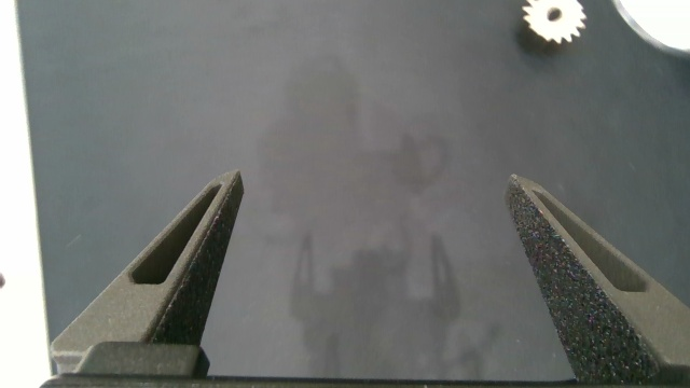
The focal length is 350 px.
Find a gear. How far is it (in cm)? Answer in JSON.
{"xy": [554, 17], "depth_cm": 27.9}
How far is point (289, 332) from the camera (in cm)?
27.9
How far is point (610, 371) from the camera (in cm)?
7.4
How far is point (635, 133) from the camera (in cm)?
28.6
